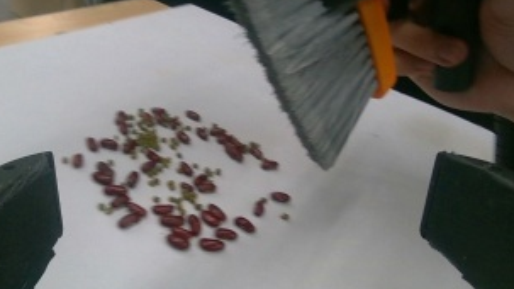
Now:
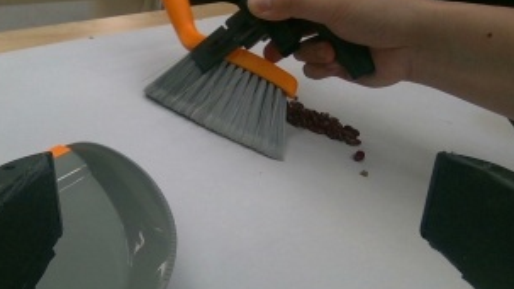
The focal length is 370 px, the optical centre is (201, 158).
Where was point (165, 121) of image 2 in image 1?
hidden
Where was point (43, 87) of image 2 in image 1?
out of view
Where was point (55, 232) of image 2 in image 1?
on the gripper
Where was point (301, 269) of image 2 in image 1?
out of view
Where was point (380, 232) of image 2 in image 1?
out of view
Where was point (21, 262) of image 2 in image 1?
on the gripper
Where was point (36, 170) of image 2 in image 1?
on the gripper
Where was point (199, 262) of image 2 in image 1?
out of view
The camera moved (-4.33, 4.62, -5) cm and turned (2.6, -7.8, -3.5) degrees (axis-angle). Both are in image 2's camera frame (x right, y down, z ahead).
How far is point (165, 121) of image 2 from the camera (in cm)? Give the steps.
In image 1: hidden, so can't triangulate
Depth ≈ 33.0 cm
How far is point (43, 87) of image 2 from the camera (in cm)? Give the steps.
In image 1: out of view, so can't triangulate
Depth ≈ 34.0 cm
